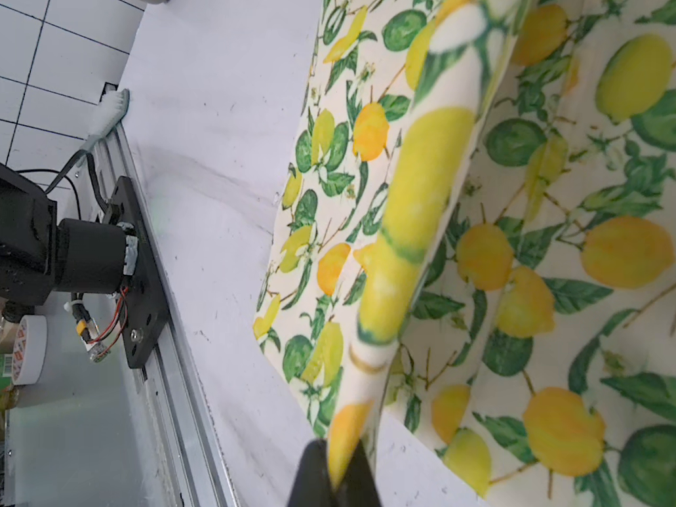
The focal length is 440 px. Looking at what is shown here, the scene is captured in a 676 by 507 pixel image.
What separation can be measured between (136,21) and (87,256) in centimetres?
35.4

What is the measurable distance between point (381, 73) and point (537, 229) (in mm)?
98

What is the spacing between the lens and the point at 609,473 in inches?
5.12

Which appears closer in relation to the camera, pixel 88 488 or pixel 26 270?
pixel 26 270

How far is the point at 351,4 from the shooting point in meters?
0.220

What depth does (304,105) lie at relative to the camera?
0.251 meters

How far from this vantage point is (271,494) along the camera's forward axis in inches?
9.79

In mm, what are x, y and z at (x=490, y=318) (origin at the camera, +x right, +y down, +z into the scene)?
(54, 21, 159)

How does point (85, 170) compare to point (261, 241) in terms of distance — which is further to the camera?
point (85, 170)

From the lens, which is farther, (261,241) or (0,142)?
(0,142)

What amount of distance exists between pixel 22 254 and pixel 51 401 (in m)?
0.320

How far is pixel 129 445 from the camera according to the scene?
1.269 feet

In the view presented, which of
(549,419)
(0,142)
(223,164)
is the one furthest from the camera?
(0,142)

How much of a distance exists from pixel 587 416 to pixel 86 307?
48.1 centimetres

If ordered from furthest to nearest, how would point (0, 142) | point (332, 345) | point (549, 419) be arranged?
point (0, 142) > point (332, 345) > point (549, 419)

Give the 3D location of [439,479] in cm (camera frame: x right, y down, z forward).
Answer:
(3.9, 7.9, 17.6)

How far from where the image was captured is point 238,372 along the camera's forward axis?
0.285 m

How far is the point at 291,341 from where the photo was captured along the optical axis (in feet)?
0.753

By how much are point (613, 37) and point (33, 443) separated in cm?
75.7

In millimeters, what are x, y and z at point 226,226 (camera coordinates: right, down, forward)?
(-81, -19, 316)

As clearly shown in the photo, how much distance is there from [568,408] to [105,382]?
43.7 cm

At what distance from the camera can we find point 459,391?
0.536 ft

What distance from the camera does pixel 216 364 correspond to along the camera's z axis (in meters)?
0.306
